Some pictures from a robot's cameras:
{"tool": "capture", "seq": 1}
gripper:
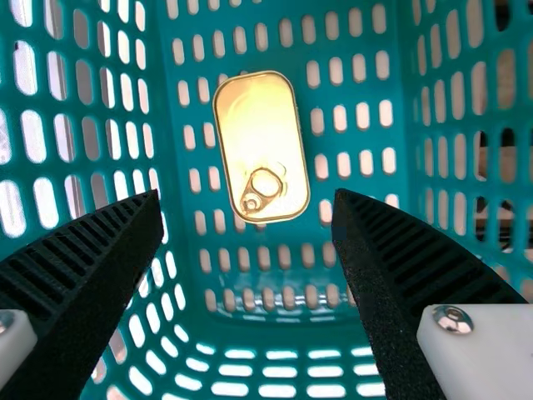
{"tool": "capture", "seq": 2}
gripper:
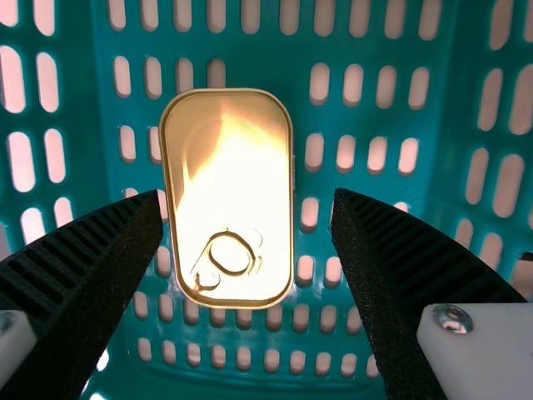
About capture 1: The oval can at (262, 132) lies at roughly 0.226 m from the camera.
